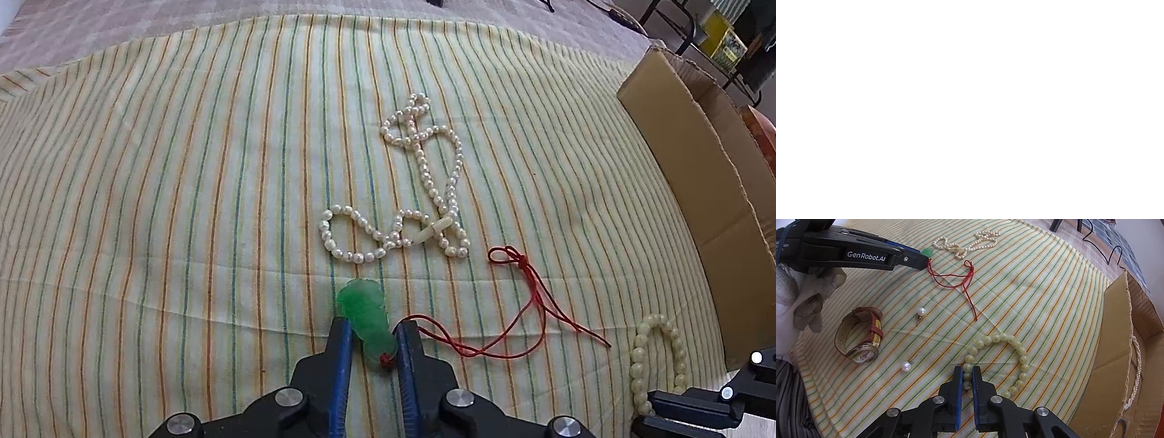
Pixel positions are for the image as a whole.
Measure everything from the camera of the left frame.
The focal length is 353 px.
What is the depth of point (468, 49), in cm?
21.2
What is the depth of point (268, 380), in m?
0.108
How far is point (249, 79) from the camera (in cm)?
16.5
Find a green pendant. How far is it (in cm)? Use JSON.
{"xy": [364, 317], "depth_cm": 11.8}
